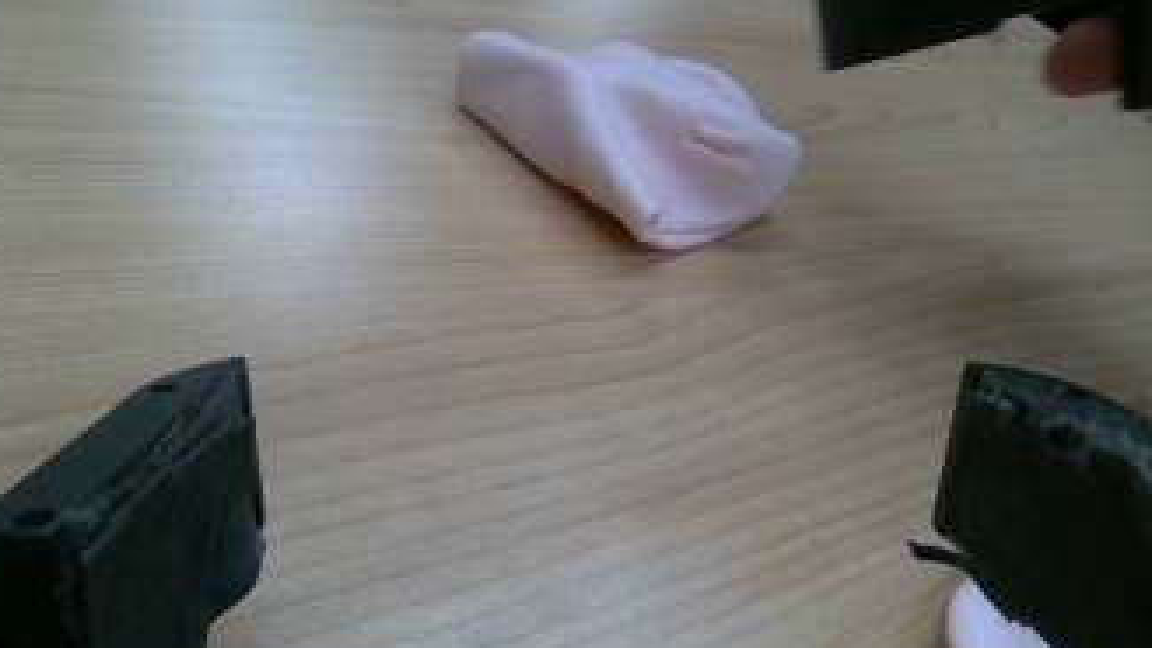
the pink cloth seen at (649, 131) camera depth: 204 millimetres
